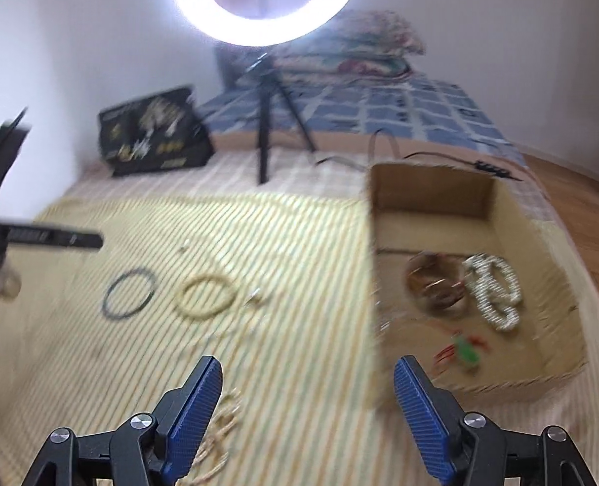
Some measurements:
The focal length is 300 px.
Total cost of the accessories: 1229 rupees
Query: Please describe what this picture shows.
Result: The picture shows a gripper's two blue-padded fingers before a yellow striped cloth with jewelry on it, an open cardboard box holding further items, and a lit ring light with a bed in the background.
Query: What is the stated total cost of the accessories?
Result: The stated total cost of the accessories is 1229 rupees.
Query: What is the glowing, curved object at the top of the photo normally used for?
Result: Providing light
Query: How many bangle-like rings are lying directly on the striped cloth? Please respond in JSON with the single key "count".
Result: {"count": 2}
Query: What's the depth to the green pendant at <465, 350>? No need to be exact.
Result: approximately 20 centimetres
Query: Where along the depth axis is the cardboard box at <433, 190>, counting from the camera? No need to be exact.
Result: approximately 34 centimetres
